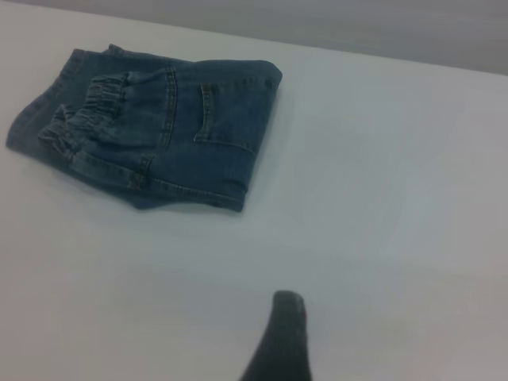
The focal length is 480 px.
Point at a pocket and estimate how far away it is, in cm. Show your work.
Position in the image: (236, 107)
Opposite edges: (203, 103), (268, 118)
Apparent size = √((268 − 203)² + (118 − 103)²) = 67 px
Actual size ≈ 8.5 cm
Distance = focal length × actual size ÷ apparent size = 480 × 8.5 ÷ 67 = 60.9 cm
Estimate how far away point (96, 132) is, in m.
0.58
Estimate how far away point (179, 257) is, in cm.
52.1
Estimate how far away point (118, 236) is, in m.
0.54
